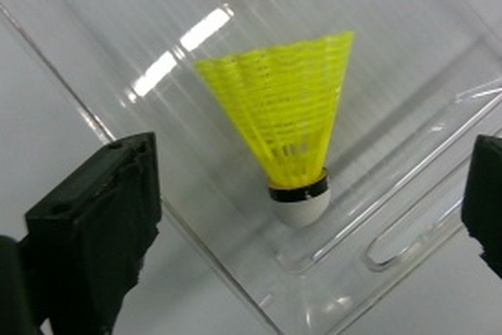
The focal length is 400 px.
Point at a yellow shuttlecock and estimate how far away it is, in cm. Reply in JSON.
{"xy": [274, 83], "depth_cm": 15.4}
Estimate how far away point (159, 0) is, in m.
0.196
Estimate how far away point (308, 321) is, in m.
0.193
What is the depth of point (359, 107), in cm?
19.4
